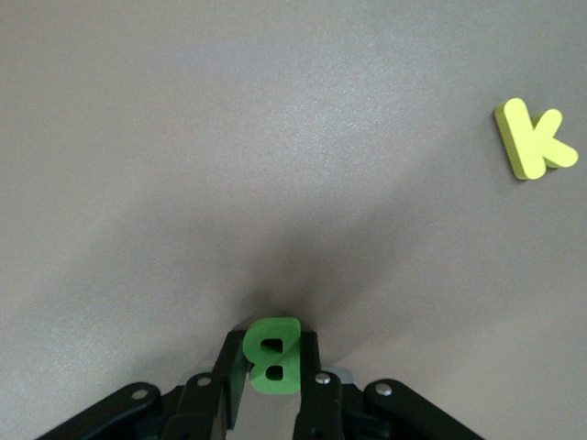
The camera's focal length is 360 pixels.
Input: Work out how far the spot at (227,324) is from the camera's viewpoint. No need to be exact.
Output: 0.16 metres
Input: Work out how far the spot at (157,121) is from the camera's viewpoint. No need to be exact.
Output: 0.15 metres
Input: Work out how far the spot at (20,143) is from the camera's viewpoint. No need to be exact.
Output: 0.15 metres
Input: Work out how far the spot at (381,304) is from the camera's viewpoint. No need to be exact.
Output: 0.15 metres
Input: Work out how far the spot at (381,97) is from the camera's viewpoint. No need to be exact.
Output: 0.15 metres
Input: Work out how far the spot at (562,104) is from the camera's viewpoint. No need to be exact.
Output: 0.15 metres
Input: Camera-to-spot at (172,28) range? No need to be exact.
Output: 0.14 metres
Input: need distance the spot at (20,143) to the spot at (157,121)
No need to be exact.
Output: 0.06 metres
